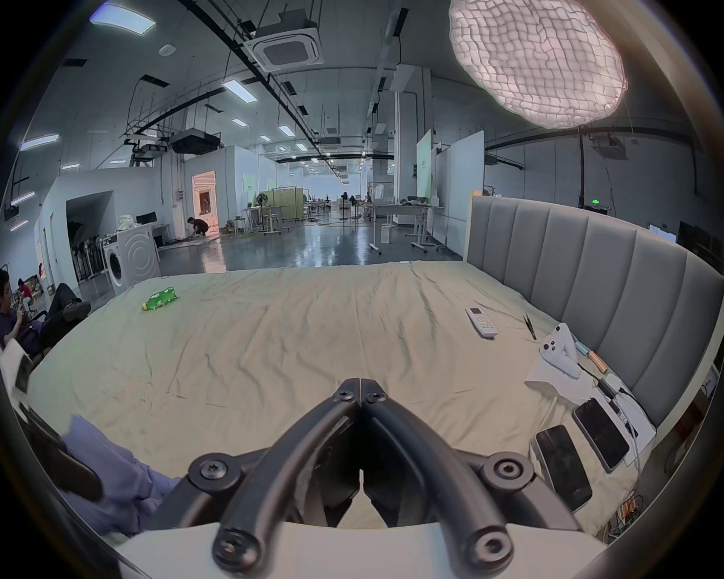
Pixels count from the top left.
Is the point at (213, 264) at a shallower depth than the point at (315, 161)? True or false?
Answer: True
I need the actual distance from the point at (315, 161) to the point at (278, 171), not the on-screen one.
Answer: 1.28 m
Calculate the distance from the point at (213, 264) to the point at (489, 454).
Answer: 4.02 m
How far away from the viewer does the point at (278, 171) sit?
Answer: 6.16 m
